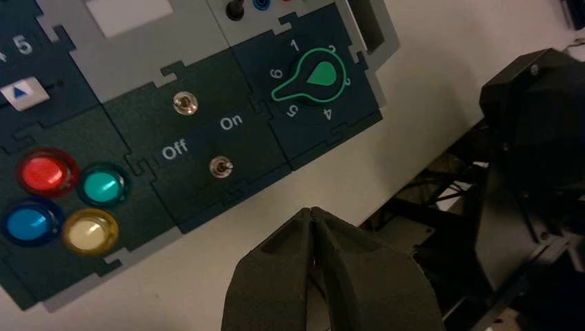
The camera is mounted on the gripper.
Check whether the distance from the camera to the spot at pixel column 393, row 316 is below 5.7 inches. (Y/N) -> Y
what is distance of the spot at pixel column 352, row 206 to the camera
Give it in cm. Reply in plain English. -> The camera is separated from the spot at pixel column 352, row 206 by 36.3 centimetres.
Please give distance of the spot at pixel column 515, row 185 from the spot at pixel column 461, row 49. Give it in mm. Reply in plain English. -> The vector from the spot at pixel column 515, row 185 to the spot at pixel column 461, row 49 has a length of 194 millimetres.
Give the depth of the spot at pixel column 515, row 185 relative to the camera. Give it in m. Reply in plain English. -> In camera coordinates, the spot at pixel column 515, row 185 has a depth of 0.315 metres.
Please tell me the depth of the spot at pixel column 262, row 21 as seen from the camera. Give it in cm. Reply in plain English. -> Seen from the camera, the spot at pixel column 262, row 21 lies at a depth of 23.6 centimetres.
